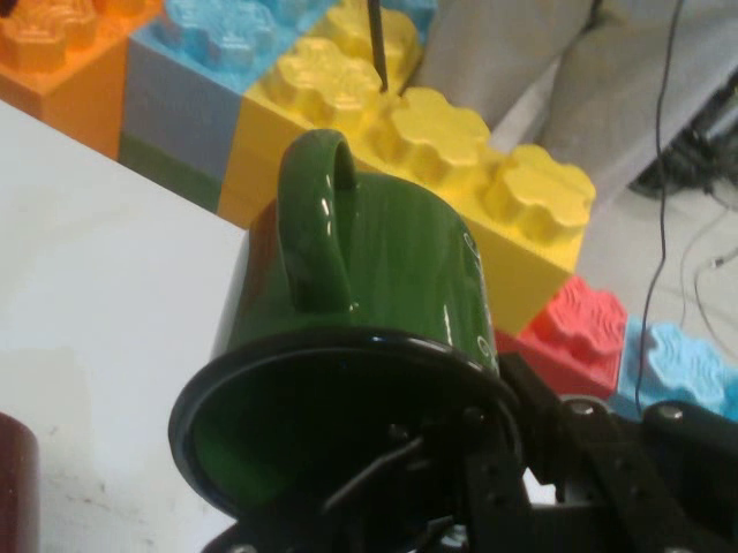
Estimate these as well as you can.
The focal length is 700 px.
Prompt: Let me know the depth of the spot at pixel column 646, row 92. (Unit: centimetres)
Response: 90.5

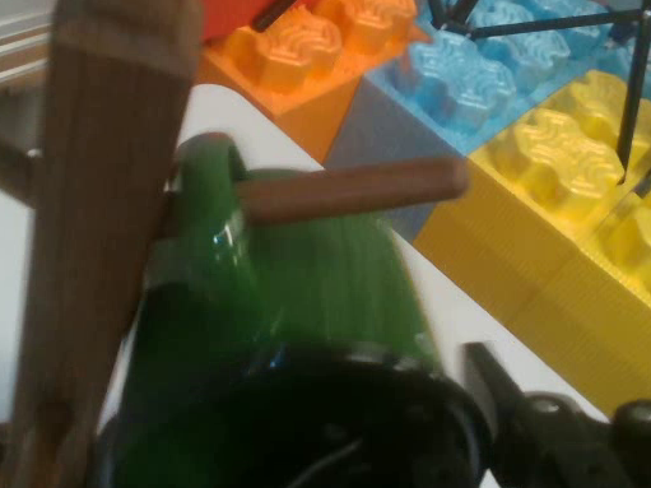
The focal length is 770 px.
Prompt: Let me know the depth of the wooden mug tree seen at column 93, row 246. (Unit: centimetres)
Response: 14.6

